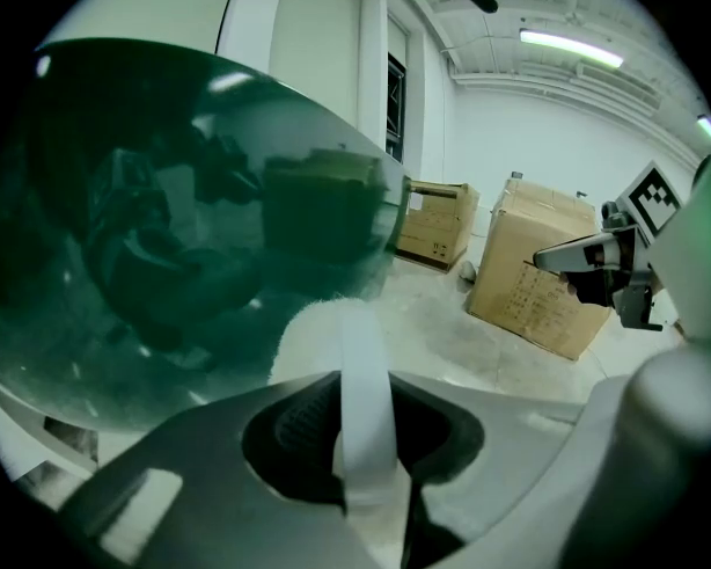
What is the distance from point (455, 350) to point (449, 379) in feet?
0.40

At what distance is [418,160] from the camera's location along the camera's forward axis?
5.051 feet

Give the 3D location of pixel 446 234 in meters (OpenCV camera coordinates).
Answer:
(0.524, -0.287, 0.923)

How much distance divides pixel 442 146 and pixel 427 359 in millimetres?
2544

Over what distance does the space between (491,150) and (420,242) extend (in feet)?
8.10

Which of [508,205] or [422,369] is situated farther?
[508,205]

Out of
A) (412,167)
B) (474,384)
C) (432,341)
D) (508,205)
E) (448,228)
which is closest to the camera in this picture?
(474,384)

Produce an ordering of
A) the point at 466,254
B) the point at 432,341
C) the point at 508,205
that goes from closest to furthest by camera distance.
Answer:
the point at 432,341
the point at 508,205
the point at 466,254

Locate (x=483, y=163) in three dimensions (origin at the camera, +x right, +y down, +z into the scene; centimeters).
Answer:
(192.3, -180.7, 197.0)

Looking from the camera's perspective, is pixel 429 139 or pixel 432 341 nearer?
pixel 432 341

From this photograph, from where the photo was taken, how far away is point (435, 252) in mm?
1010

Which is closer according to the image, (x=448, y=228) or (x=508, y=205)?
(x=508, y=205)

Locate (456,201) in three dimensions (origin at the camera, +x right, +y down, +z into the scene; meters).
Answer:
(0.536, -0.441, 0.800)

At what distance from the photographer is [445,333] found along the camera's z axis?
23.31 inches

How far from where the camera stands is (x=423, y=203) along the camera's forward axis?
3.058 ft

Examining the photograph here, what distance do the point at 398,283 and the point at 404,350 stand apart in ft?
1.44

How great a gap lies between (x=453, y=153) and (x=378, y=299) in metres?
2.80

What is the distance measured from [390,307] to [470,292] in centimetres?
48.3

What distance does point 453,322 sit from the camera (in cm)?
63.9

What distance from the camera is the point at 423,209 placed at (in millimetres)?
948

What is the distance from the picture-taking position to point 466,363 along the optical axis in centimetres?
47.4

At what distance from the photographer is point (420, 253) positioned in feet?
3.56

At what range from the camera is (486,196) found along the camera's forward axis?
84.62 inches
